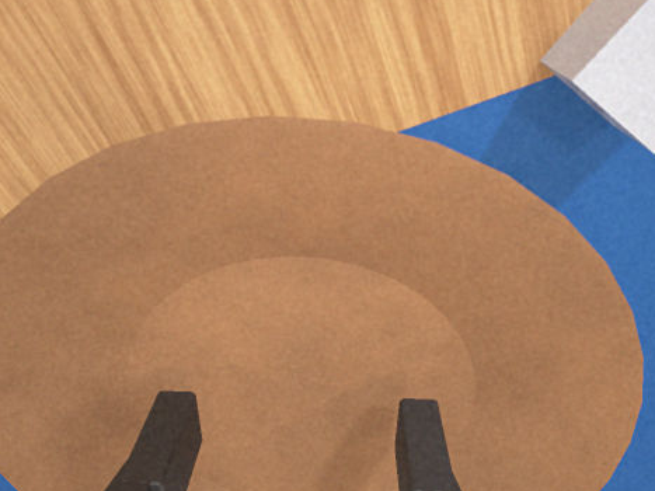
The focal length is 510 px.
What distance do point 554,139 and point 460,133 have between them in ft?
0.071

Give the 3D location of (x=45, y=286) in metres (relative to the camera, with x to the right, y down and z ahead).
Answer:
(-0.068, 0.010, 0.124)

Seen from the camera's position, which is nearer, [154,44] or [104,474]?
[154,44]

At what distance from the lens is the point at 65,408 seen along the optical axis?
0.151m

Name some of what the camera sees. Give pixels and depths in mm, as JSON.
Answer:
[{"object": "block", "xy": [634, 58], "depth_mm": 89}, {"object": "plate", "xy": [300, 324], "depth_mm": 140}]

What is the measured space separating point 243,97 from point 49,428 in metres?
0.115

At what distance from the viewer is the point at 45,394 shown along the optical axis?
5.75 inches

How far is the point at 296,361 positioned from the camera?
0.147m

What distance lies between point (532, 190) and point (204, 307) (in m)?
0.090

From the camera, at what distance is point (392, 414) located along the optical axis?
0.157 m

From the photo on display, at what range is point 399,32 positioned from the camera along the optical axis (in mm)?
105

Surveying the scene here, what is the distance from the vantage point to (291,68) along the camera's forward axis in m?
0.109

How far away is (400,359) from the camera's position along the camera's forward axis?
0.478ft

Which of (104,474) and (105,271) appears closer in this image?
(105,271)

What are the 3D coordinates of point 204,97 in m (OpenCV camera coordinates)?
(-0.027, -0.033, 0.113)

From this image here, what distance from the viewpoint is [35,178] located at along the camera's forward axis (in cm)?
12.5

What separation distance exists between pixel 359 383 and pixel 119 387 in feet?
0.237
